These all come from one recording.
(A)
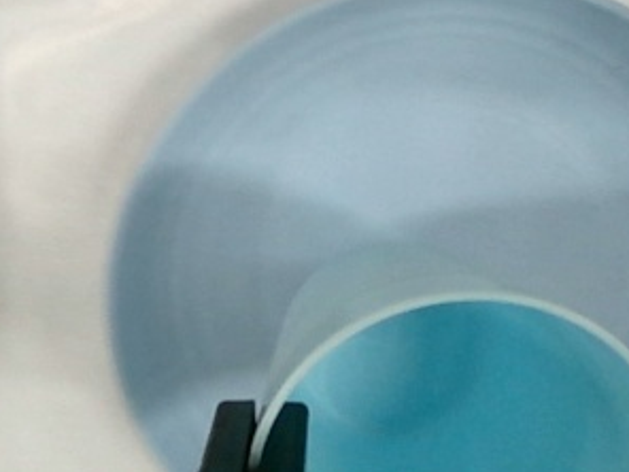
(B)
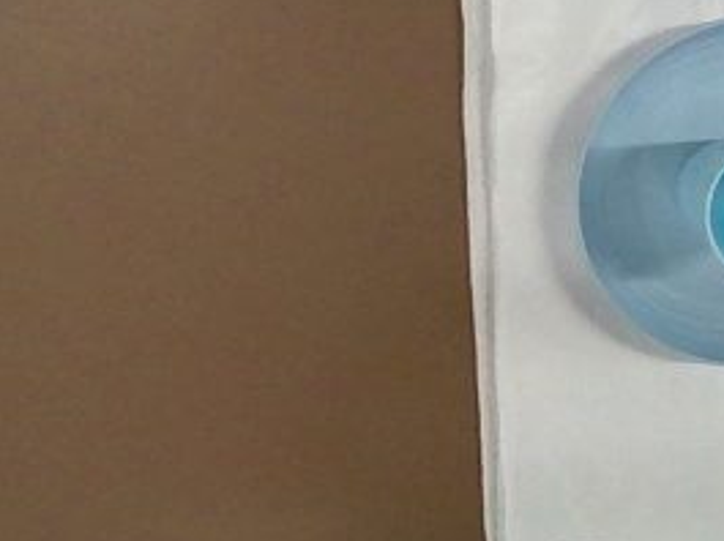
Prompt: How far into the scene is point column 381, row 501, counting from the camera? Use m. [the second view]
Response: It's 0.652 meters away.

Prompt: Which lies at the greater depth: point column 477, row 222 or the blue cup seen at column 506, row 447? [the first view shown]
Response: Point column 477, row 222 is more distant.

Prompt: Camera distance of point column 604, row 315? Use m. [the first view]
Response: Somewhere near 0.262 meters.

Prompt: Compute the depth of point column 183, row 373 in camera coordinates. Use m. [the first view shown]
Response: Approximately 0.258 meters.

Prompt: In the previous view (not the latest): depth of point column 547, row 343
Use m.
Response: I'd estimate 0.213 meters.

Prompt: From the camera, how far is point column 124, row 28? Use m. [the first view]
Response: The depth is 0.231 meters.

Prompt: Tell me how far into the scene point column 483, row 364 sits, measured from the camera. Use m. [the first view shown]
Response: About 0.237 meters from the camera.

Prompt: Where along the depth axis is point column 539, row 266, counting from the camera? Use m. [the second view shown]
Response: Approximately 0.626 meters.

